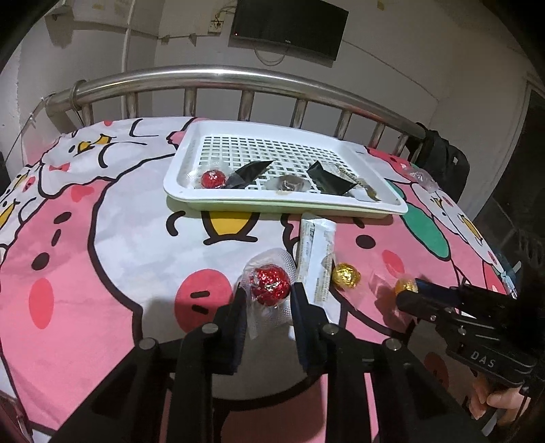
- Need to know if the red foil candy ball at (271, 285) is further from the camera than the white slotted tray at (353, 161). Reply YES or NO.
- NO
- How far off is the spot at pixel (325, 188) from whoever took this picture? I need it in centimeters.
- The spot at pixel (325, 188) sits about 26.5 cm away.
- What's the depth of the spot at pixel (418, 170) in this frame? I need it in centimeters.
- Around 45.7 cm.
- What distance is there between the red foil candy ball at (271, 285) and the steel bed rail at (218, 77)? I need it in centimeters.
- About 45.8 cm apart.
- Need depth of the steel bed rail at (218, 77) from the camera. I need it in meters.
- Close to 0.354 m.
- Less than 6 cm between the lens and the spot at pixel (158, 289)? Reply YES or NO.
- NO
